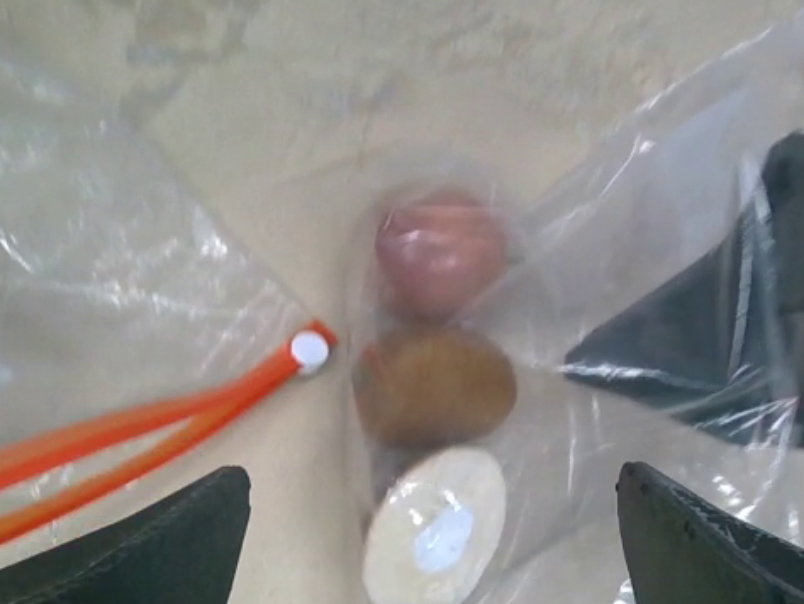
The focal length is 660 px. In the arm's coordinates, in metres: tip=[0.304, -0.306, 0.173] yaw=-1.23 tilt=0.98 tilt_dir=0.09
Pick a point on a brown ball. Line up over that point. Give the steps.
Brown ball: at (431, 385)
Going straight down, the gripper lands at: (327, 457)
Gap right in the image ≈ 0.032 m
Gap up in the image ≈ 0.029 m
Image right, in the arm's axes = (cos(yaw), sin(yaw)) = (cos(-1.23), sin(-1.23)) = (0.334, -0.942)
Image up, in the arm's axes = (-sin(yaw), cos(yaw)) = (0.942, 0.334)
Move = gap right · image right + gap up · image up = 0.032 · (0.334, -0.942) + 0.029 · (0.942, 0.334) = (0.038, -0.020) m
Target = tip + move = (0.304, -0.306) + (0.038, -0.020) = (0.342, -0.326) m
Length of the move = √(0.038² + (-0.020)²) = 0.043 m
Lined up already (within 0.02 m)? 0.043 ≥ 0.02, so no
